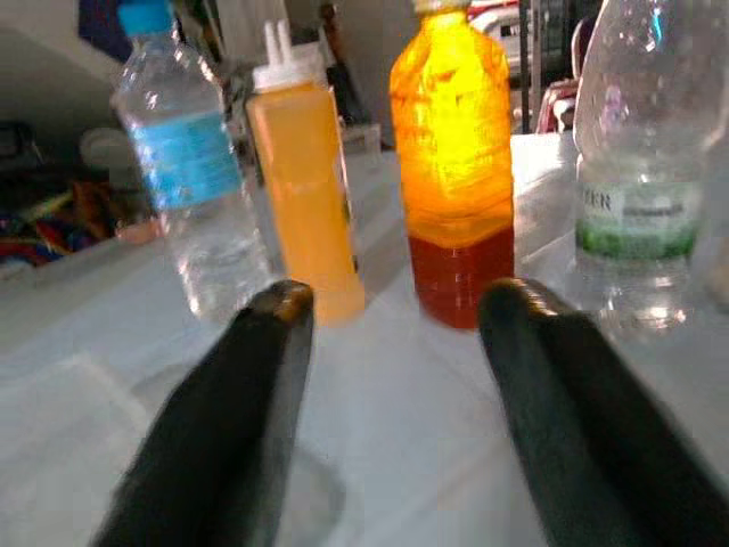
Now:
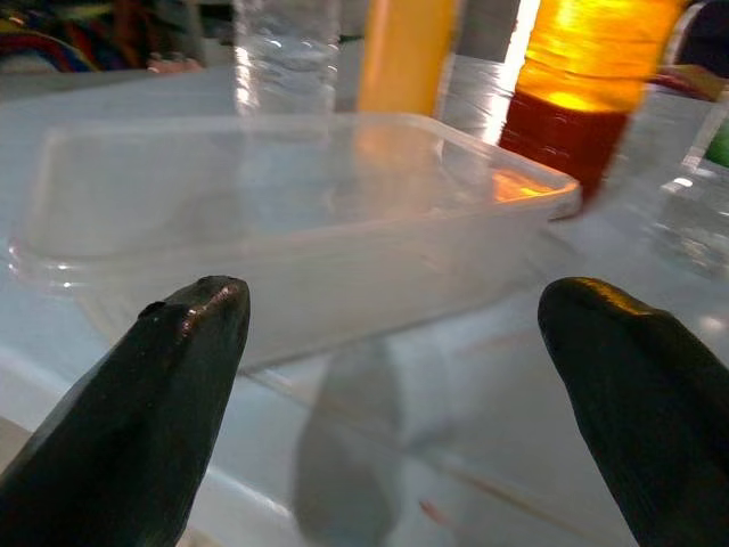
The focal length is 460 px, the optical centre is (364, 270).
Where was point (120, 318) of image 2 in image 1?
out of view
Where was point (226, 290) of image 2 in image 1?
on the gripper
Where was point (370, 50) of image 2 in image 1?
[282, 236]
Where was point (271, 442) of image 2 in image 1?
out of view
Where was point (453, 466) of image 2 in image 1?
out of view
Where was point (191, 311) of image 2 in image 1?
on the gripper
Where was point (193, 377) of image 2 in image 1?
on the gripper
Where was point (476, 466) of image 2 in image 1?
out of view
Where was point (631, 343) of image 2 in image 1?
on the gripper
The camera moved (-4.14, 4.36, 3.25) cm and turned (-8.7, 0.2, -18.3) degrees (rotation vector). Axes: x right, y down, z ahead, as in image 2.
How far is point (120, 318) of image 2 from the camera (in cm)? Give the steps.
In image 1: out of view, so can't triangulate
Estimated depth ≈ 13.2 cm
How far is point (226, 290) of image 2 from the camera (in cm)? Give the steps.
In image 1: it moves with the camera, so can't triangulate
Estimated depth ≈ 9.1 cm
